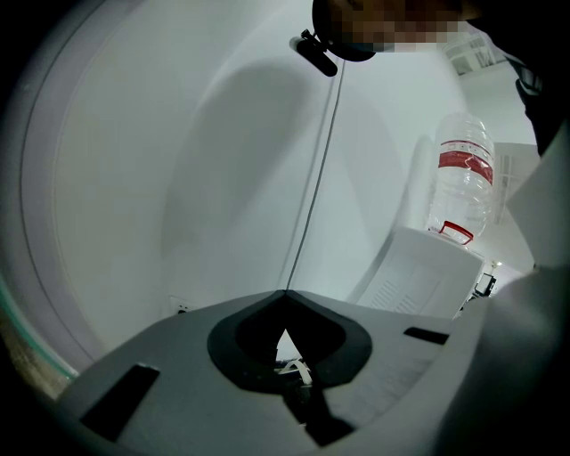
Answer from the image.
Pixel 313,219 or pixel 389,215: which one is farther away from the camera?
pixel 389,215
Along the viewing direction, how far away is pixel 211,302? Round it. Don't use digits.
thirty-one centimetres
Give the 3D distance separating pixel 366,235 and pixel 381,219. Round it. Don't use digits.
seven centimetres
